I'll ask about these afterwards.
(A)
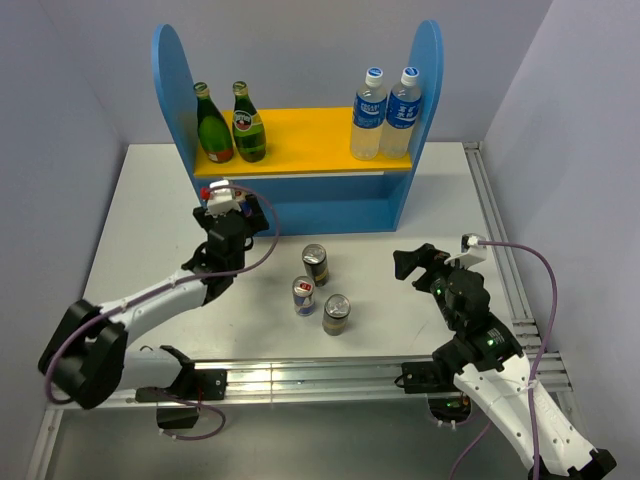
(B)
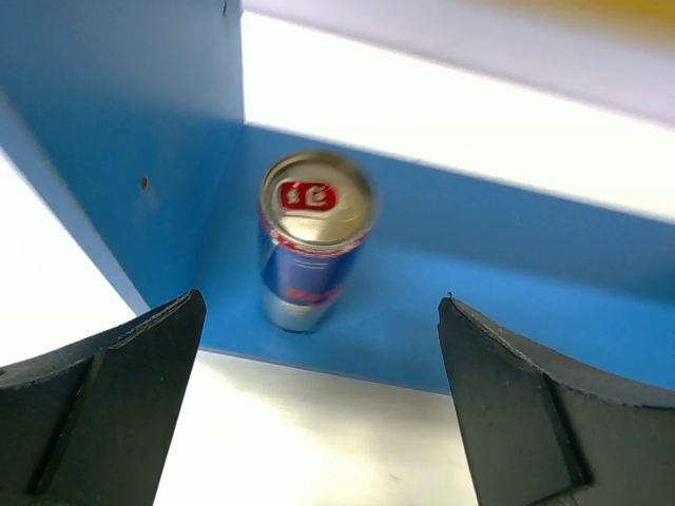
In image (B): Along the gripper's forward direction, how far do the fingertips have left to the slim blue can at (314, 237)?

0.036 m

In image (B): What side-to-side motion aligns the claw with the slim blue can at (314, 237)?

left 0.003 m

